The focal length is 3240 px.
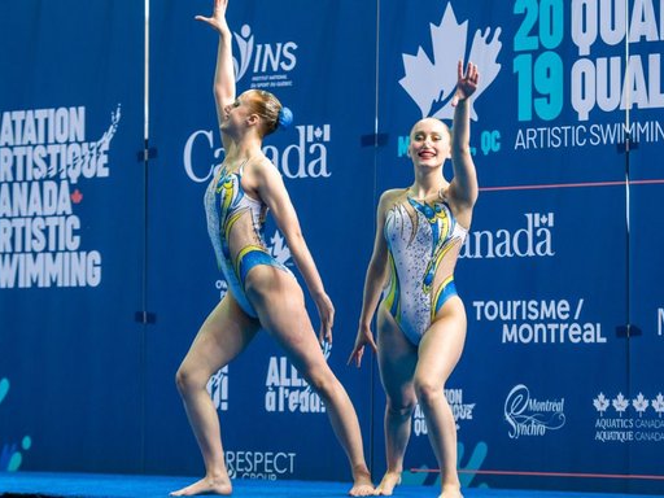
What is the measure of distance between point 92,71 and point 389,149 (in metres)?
2.62

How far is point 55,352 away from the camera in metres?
19.4

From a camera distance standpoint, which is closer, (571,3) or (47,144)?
(571,3)

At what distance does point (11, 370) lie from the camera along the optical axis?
64.8ft

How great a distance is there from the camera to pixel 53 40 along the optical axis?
64.3 ft

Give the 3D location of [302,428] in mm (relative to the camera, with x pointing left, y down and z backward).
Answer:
(161, 992, -17875)

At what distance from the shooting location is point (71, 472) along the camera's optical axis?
749 inches

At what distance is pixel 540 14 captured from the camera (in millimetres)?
16721

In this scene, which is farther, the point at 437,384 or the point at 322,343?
the point at 322,343

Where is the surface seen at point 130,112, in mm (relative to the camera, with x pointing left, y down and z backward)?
(1184, -803, -18998)

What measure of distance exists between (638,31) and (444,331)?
3114 mm

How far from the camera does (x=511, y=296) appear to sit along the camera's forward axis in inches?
658

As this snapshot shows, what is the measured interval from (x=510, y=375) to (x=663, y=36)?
195 cm

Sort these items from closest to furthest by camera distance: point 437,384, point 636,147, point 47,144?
point 437,384 → point 636,147 → point 47,144

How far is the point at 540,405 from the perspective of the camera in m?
16.5

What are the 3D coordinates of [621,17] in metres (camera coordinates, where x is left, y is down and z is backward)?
(-1.46, -1.17, -16.33)

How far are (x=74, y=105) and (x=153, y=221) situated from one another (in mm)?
1056

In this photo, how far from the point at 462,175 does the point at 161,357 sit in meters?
5.33

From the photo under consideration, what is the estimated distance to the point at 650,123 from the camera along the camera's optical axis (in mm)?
16128

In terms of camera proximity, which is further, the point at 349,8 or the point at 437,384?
the point at 349,8

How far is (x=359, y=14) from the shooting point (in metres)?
17.7

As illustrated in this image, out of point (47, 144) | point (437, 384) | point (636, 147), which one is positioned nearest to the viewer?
point (437, 384)

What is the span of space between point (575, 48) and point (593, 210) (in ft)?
2.80
